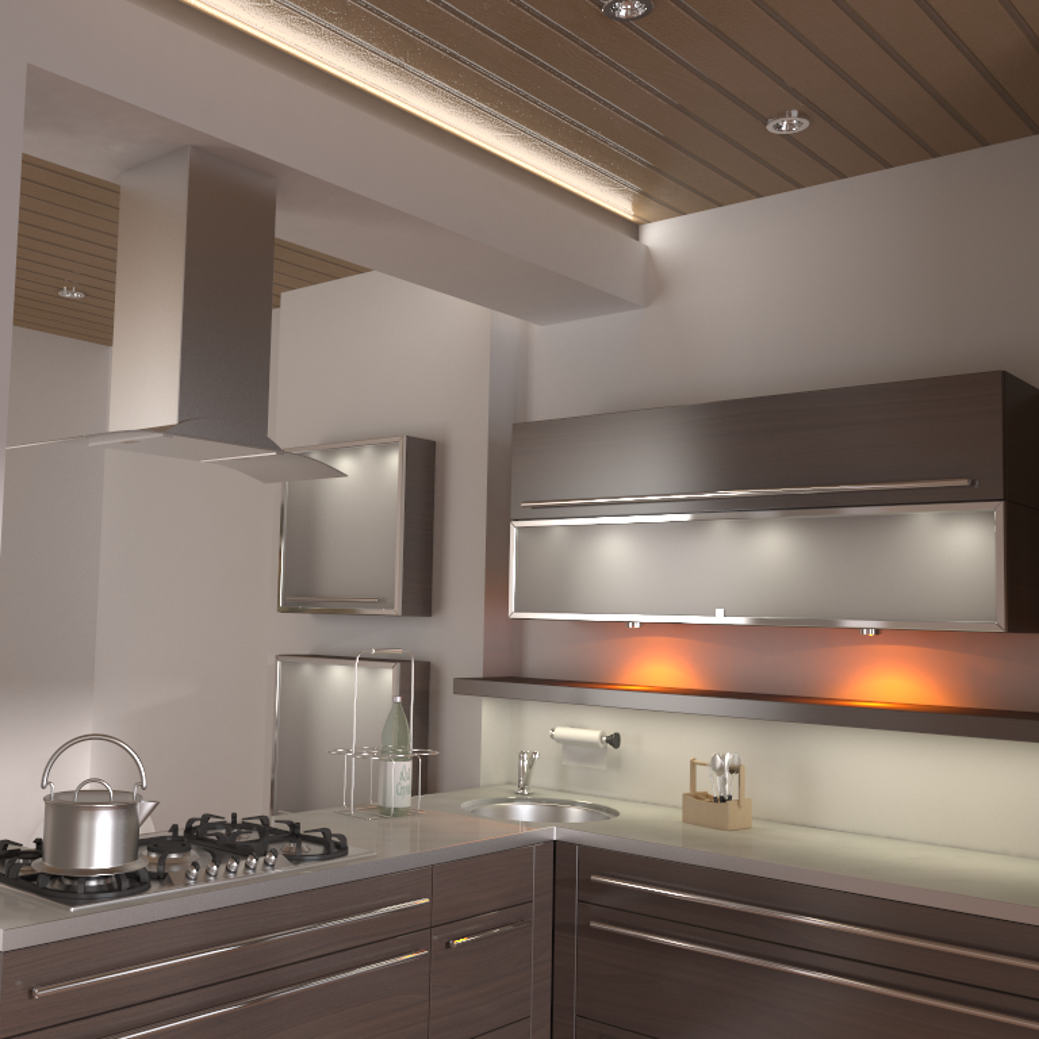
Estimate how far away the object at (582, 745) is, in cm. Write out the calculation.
Edges: (553, 739), (607, 744)
Real span ~ 16.7 cm
Apparent span = sqrt((607 - 553)**2 + (744 - 739)**2) = 54 px
Focal length ~ 1200 px
Depth = focal length * real span / apparent span = 1200 * 16.7 / 54 = 371.1 cm
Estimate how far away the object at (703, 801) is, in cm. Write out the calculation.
Edges: (737, 763), (737, 830)
Real span ~ 18.3 cm
Apparent span = 830 - 763 = 67 px
Depth = focal length * real span / apparent span = 1200 * 18.3 / 67 = 327.8 cm
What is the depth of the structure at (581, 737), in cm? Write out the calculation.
Edges: (550, 734), (620, 740)
Real span ~ 22.0 cm
Apparent span = sqrt((620 - 550)**2 + (740 - 734)**2) = 70 px
Depth = focal length * real span / apparent span = 1200 * 22.0 / 70 = 377.1 cm
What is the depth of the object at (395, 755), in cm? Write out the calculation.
Edges: (396, 696), (393, 815)
Real span ~ 32.7 cm
Apparent span = sqrt((396 - 393)**2 + (815 - 696)**2) = 119 px
Depth = focal length * real span / apparent span = 1200 * 32.7 / 119 = 329.7 cm
